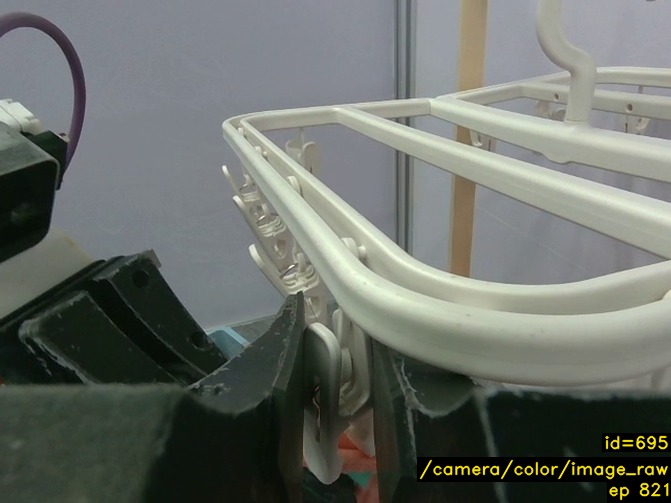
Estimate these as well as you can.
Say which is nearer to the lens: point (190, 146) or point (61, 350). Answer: Point (61, 350).
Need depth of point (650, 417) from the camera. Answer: 1.3 inches.
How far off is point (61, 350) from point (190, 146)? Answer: 27.7 inches.
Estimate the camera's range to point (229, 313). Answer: 37.5 inches.
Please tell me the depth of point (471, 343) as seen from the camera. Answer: 3.1 inches.
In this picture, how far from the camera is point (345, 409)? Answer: 4.7 inches.
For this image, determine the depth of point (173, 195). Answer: 32.1 inches.
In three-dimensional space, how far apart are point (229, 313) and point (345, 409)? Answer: 34.2 inches.
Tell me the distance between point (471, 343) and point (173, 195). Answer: 31.8 inches.
